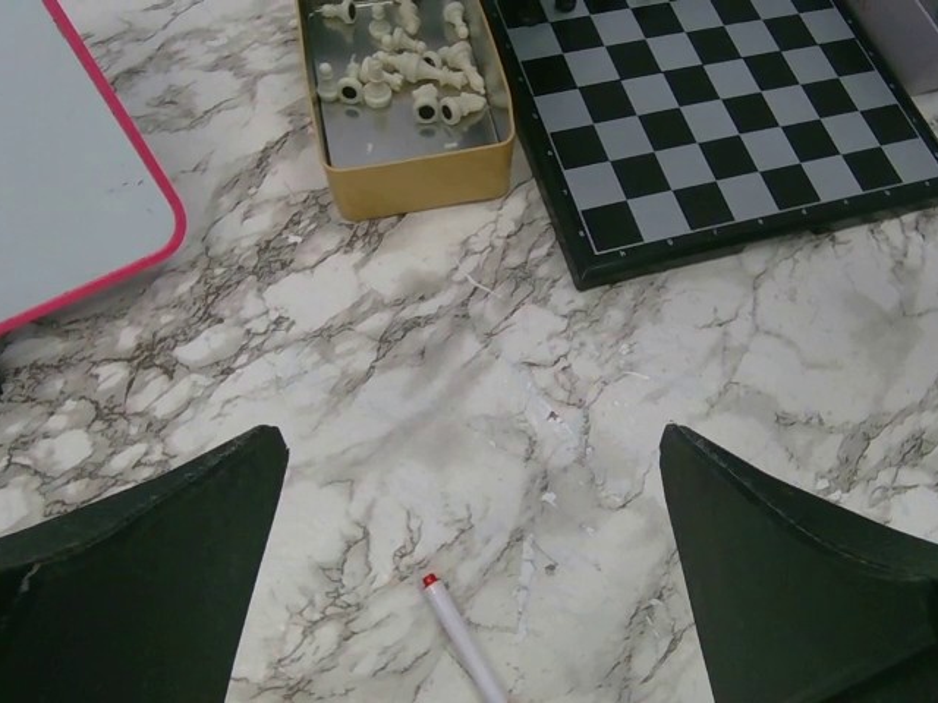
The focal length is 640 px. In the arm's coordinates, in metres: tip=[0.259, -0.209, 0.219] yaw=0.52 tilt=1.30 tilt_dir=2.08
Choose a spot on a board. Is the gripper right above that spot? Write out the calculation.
Board: pixel (27, 204)
Where the gripper would land: (468, 554)
Error right in the image ≈ -0.225 m
Error up in the image ≈ 0.160 m
Image right, in the arm's axes = (cos(yaw), sin(yaw)) = (cos(0.52), sin(0.52)) = (0.868, 0.497)
Image up, in the arm's axes = (-sin(yaw), cos(yaw)) = (-0.497, 0.868)
Move = error right × image right + error up × image up = -0.225 × (0.868, 0.497) + 0.160 × (-0.497, 0.868) = (-0.275, 0.027) m
Goal = tip + move = (0.259, -0.209) + (-0.275, 0.027) = (-0.016, -0.182) m
Distance to move = √((-0.275)² + 0.027²) = 0.276 m
Lined up (within 0.02 m)? 0.276 ≥ 0.02, so no
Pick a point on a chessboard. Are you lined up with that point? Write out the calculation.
Chessboard: pixel (721, 125)
Where the gripper would land: (468, 554)
Error right in the image ≈ 0.169 m
Error up in the image ≈ 0.278 m
Image right, in the arm's axes = (cos(yaw), sin(yaw)) = (cos(0.52), sin(0.52)) = (0.868, 0.497)
Image up, in the arm's axes = (-sin(yaw), cos(yaw)) = (-0.497, 0.868)
Move = error right × image right + error up × image up = 0.169 × (0.868, 0.497) + 0.278 × (-0.497, 0.868) = (0.009, 0.325) m
Goal = tip + move = (0.259, -0.209) + (0.009, 0.325) = (0.268, 0.116) m
Distance to move = √(0.009² + 0.325²) = 0.325 m
Lined up (within 0.02 m)? 0.325 ≥ 0.02, so no
